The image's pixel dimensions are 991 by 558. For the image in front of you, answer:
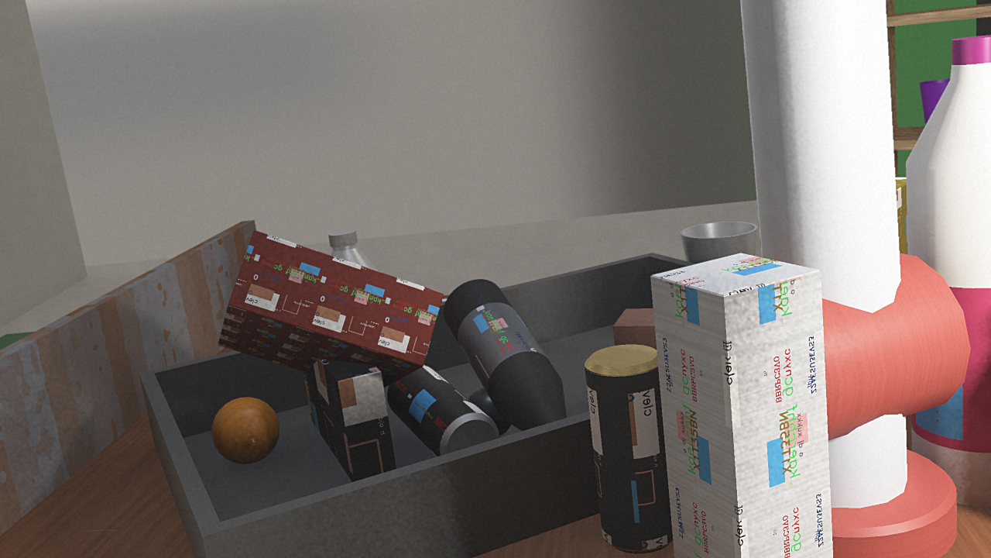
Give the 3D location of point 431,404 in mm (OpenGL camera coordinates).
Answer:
(-54, -106, -821)

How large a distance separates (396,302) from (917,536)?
0.404 metres

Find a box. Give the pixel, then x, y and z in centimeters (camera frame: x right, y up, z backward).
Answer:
(351, 415), at (-11.7, -11.2, -79.9)

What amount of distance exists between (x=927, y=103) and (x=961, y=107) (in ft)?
4.424

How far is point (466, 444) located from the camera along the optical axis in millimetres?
791

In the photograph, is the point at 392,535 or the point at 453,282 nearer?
the point at 392,535

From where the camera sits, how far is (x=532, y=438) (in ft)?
2.260

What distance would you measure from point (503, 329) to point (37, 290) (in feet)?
15.057

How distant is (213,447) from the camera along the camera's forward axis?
93.8cm

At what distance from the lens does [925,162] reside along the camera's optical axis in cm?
63.9

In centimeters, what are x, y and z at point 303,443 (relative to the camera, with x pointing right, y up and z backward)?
(-18.1, -15.5, -92.0)

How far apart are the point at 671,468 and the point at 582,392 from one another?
380 mm

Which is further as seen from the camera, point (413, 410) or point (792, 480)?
point (413, 410)

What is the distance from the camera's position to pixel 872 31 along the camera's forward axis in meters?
0.563

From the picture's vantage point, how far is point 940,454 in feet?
2.222

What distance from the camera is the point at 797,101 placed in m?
0.570

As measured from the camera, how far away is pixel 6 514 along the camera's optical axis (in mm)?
822

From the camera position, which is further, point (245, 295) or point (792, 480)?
point (245, 295)
